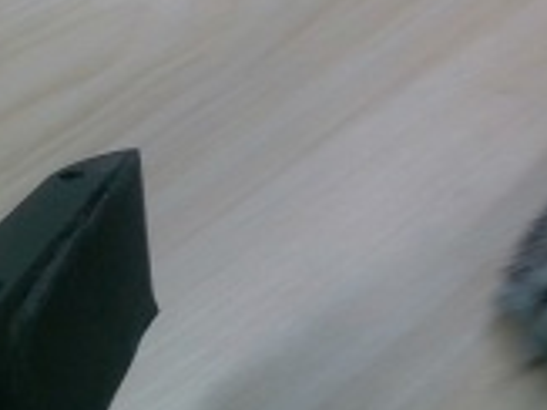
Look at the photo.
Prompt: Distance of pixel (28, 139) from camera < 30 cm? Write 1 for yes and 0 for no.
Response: 1

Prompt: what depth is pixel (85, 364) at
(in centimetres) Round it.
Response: 8 cm

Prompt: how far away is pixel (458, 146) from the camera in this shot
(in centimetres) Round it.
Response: 17 cm

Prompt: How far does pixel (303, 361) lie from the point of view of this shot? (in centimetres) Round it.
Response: 15 cm

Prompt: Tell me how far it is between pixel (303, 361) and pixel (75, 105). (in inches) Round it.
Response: 3 in

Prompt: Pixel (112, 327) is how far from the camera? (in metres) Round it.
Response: 0.09 m

